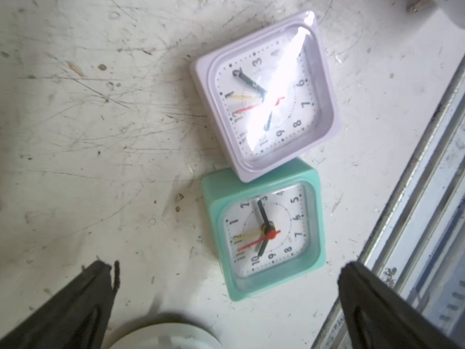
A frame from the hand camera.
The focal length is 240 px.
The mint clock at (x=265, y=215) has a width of 2.4 inches.
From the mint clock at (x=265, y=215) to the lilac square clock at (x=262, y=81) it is 2.7 inches.
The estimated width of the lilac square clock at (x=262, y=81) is 2.5 inches.
